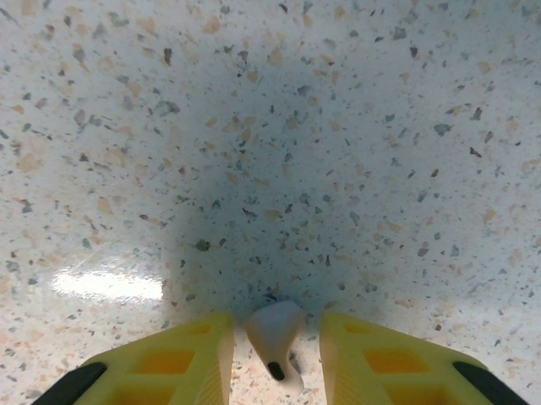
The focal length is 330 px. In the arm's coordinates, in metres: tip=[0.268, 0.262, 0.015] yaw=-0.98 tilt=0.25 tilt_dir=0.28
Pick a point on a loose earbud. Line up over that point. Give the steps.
Loose earbud: at (275, 334)
Spot straight below the gripper: (276, 328)
Gap right in the image ≈ -0.001 m
Gap up in the image ≈ 0.001 m
Image right, in the arm's axes = (cos(yaw), sin(yaw)) = (cos(-0.98), sin(-0.98)) = (0.557, -0.830)
Image up, in the arm's axes = (-sin(yaw), cos(yaw)) = (0.830, 0.557)
Move = gap right * image right + gap up * image up = -0.001 * (0.557, -0.830) + 0.001 * (0.830, 0.557) = (0.000, 0.001) m
New position = tip + move = (0.268, 0.262) + (0.000, 0.001) = (0.268, 0.263) m
Length of the move = sqrt(0.000^2 + 0.001^2) = 0.001 m
Already lined up (within 0.02 m)? 0.001 < 0.02, so yes
